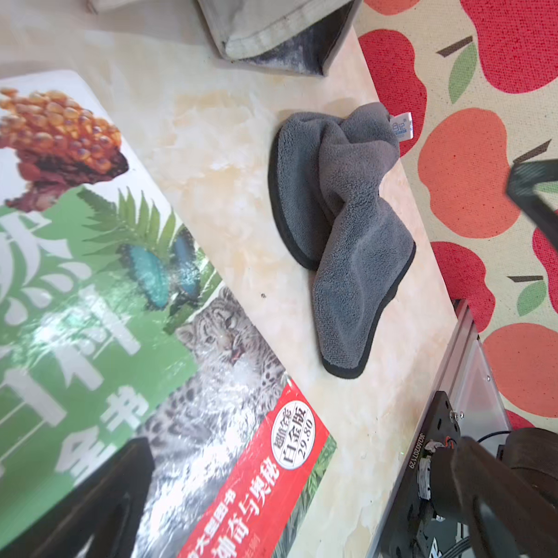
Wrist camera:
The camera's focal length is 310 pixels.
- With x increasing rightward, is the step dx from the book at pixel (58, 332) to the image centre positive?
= yes
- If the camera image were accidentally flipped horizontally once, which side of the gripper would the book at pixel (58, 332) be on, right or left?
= right
